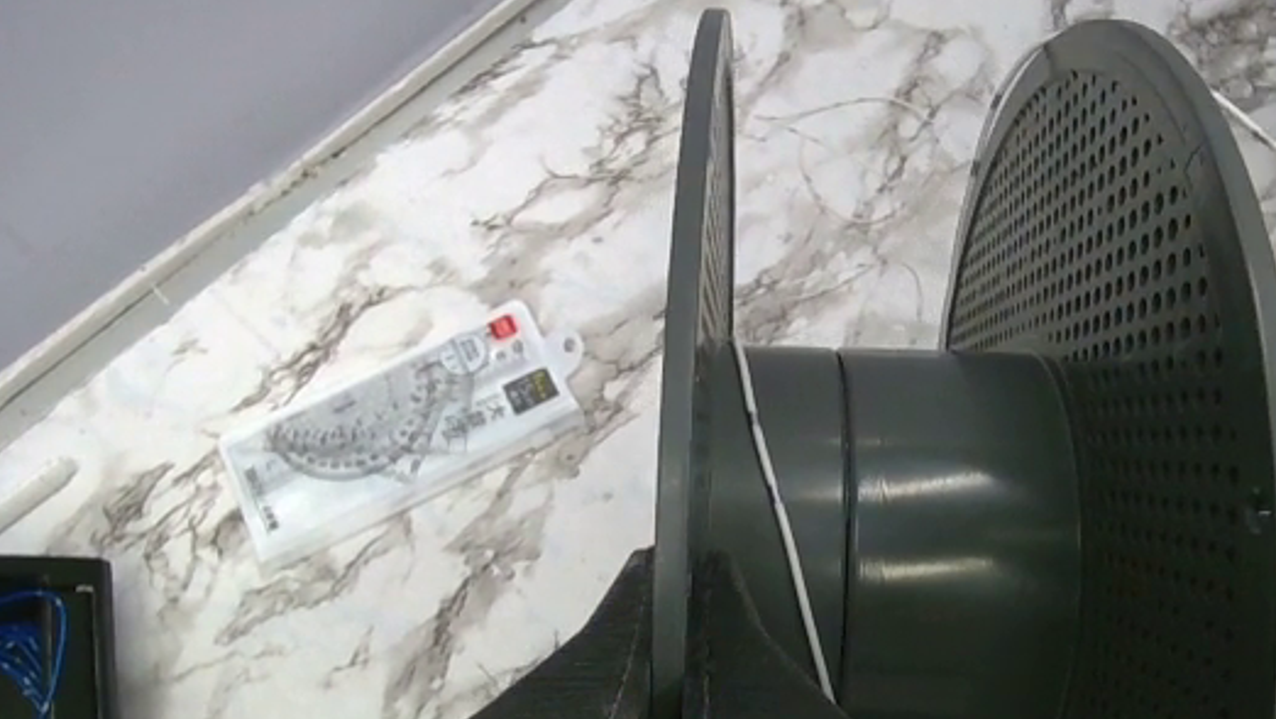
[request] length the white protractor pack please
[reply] About 192 mm, I think.
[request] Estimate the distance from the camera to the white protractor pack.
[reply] 496 mm or so.
